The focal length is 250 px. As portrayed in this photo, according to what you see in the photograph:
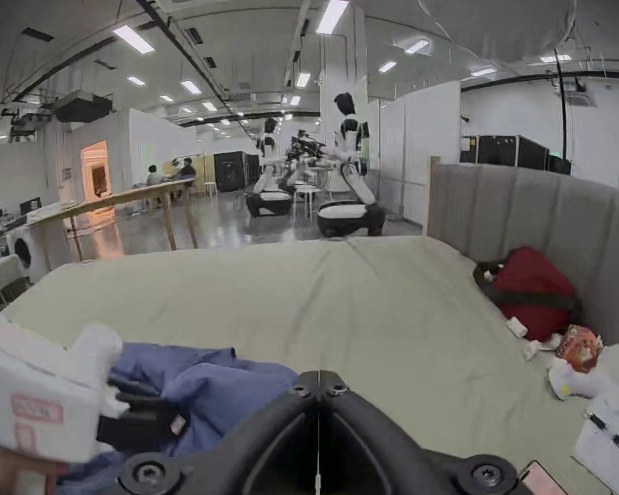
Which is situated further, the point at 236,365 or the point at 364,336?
the point at 364,336

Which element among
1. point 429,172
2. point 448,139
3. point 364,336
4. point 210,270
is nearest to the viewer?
point 364,336

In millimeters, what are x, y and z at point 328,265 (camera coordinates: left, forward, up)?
(-61, 787, -57)

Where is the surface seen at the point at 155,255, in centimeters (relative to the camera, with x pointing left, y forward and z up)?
(69.2, 97.1, -2.2)

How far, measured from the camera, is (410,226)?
304.7cm

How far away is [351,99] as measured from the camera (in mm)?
2260

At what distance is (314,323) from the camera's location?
49.3 centimetres

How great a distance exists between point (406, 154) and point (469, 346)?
316.2cm

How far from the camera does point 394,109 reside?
3.117 m

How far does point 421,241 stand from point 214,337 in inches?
34.88

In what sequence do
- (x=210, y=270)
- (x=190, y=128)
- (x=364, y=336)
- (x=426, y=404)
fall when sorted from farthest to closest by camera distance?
(x=190, y=128) → (x=210, y=270) → (x=364, y=336) → (x=426, y=404)

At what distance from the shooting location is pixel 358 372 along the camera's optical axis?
0.356 m

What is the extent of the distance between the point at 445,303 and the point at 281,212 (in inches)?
136.26

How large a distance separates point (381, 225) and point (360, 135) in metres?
0.951

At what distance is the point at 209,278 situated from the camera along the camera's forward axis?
2.372 feet

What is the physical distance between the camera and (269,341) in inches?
17.38

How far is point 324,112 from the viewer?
17.617 feet

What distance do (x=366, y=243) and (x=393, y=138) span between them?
295.3 cm

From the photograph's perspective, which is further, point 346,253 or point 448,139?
point 448,139

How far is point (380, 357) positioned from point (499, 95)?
26.461 ft

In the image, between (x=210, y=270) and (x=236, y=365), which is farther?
(x=210, y=270)

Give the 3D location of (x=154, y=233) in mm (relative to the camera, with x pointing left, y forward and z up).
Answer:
(2674, 3706, 285)

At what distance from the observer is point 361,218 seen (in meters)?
2.413
